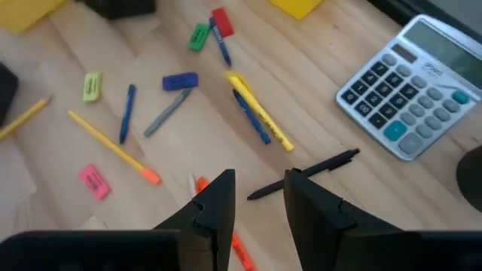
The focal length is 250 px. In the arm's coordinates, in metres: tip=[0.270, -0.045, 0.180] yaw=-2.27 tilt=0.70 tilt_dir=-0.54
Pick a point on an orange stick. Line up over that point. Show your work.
Orange stick: at (243, 253)
Going straight down, the gripper lands at: (268, 205)
Offset right in the picture ≈ -0.029 m
Offset up in the picture ≈ -0.053 m
Picture right, in the arm's axes = (cos(yaw), sin(yaw)) = (cos(-2.27), sin(-2.27)) = (-0.644, -0.765)
Picture up, in the arm's axes = (-sin(yaw), cos(yaw)) = (0.765, -0.644)
Move = offset right × picture right + offset up × picture up = -0.029 × (-0.644, -0.765) + (-0.053) × (0.765, -0.644) = (-0.022, 0.056) m
New position = tip + move = (0.270, -0.045) + (-0.022, 0.056) = (0.248, 0.011) m
Distance to move = √((-0.022)² + 0.056²) = 0.060 m
Lined up to begin with (within 0.02 m)? 0.060 ≥ 0.02, so no
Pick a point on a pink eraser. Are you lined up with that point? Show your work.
Pink eraser: at (96, 183)
Going straight down, the gripper lands at: (268, 205)
Offset right in the picture ≈ -0.218 m
Offset up in the picture ≈ 0.026 m
Picture right, in the arm's axes = (cos(yaw), sin(yaw)) = (cos(-2.27), sin(-2.27)) = (-0.644, -0.765)
Picture up, in the arm's axes = (-sin(yaw), cos(yaw)) = (0.765, -0.644)
Move = offset right × picture right + offset up × picture up = -0.218 × (-0.644, -0.765) + 0.026 × (0.765, -0.644) = (0.160, 0.150) m
New position = tip + move = (0.270, -0.045) + (0.160, 0.150) = (0.430, 0.105) m
Distance to move = √(0.160² + 0.150²) = 0.219 m
Lined up (within 0.02 m)? 0.219 ≥ 0.02, so no
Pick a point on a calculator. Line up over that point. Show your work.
Calculator: at (412, 92)
Going straight down, the gripper lands at: (268, 205)
Offset right in the picture ≈ 0.176 m
Offset up in the picture ≈ 0.127 m
Picture right, in the arm's axes = (cos(yaw), sin(yaw)) = (cos(-2.27), sin(-2.27)) = (-0.644, -0.765)
Picture up, in the arm's axes = (-sin(yaw), cos(yaw)) = (0.765, -0.644)
Move = offset right × picture right + offset up × picture up = 0.176 × (-0.644, -0.765) + 0.127 × (0.765, -0.644) = (-0.016, -0.216) m
New position = tip + move = (0.270, -0.045) + (-0.016, -0.216) = (0.254, -0.261) m
Distance to move = √((-0.016)² + (-0.216)²) = 0.217 m
Lined up to begin with (within 0.02 m)? 0.217 ≥ 0.02, so no
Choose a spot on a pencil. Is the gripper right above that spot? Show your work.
Pencil: at (147, 173)
Going straight down, the gripper lands at: (268, 205)
Offset right in the picture ≈ -0.149 m
Offset up in the picture ≈ 0.038 m
Picture right, in the arm's axes = (cos(yaw), sin(yaw)) = (cos(-2.27), sin(-2.27)) = (-0.644, -0.765)
Picture up, in the arm's axes = (-sin(yaw), cos(yaw)) = (0.765, -0.644)
Move = offset right × picture right + offset up × picture up = -0.149 × (-0.644, -0.765) + 0.038 × (0.765, -0.644) = (0.125, 0.090) m
New position = tip + move = (0.270, -0.045) + (0.125, 0.090) = (0.395, 0.045) m
Distance to move = √(0.125² + 0.090²) = 0.154 m
Lined up (within 0.02 m)? 0.154 ≥ 0.02, so no
